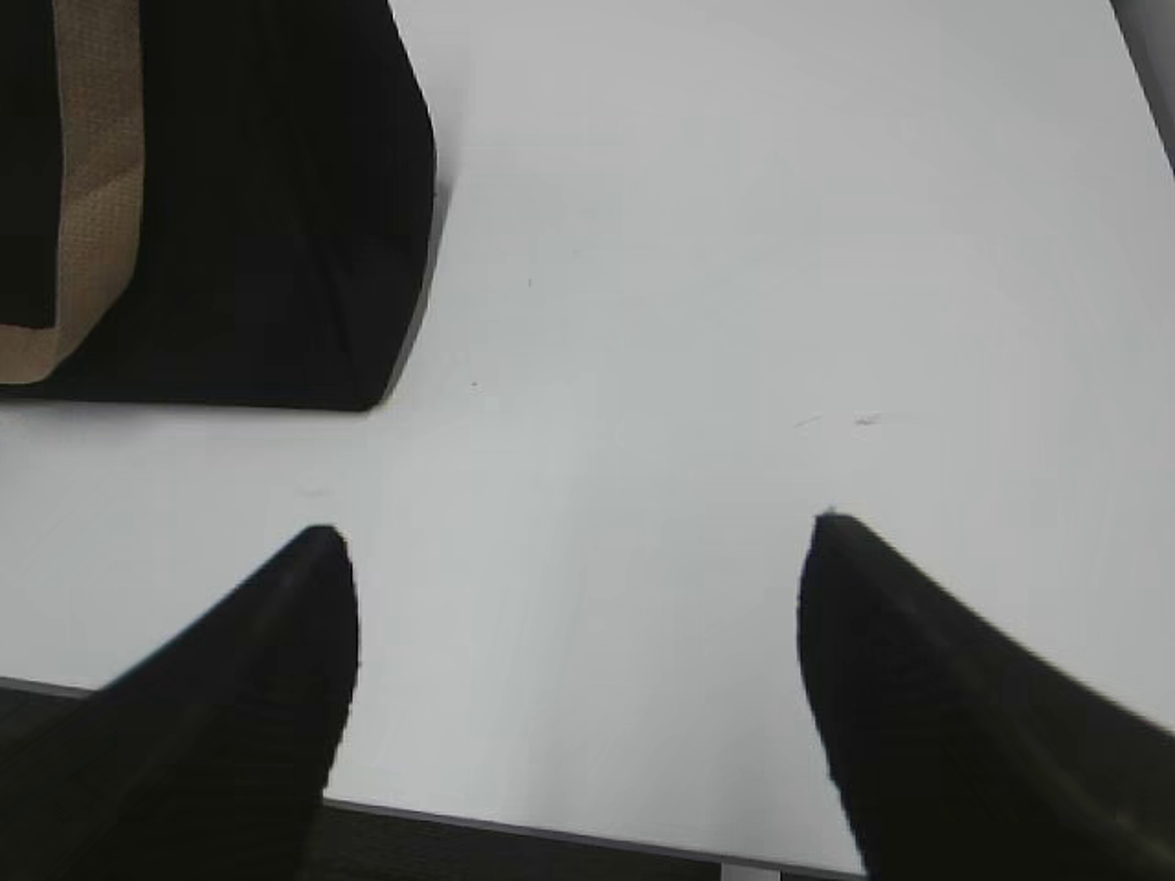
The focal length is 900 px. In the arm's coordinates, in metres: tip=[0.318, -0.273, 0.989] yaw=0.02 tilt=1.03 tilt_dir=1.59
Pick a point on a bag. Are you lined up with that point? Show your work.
Bag: at (278, 221)
Going straight down, the gripper lands at: (570, 856)
Error right in the picture ≈ -0.101 m
Error up in the picture ≈ 0.186 m
Picture right, in the arm's axes = (cos(yaw), sin(yaw)) = (cos(0.02), sin(0.02)) = (1.000, 0.020)
Picture up, in the arm's axes = (-sin(yaw), cos(yaw)) = (-0.020, 1.000)
Move = error right · picture right + error up · picture up = -0.101 · (1.000, 0.020) + 0.186 · (-0.020, 1.000) = (-0.105, 0.184) m
New position = tip + move = (0.318, -0.273) + (-0.105, 0.184) = (0.213, -0.089) m
Distance to move = √((-0.105)² + 0.184²) = 0.212 m
Lined up (within 0.02 m)? 0.212 ≥ 0.02, so no
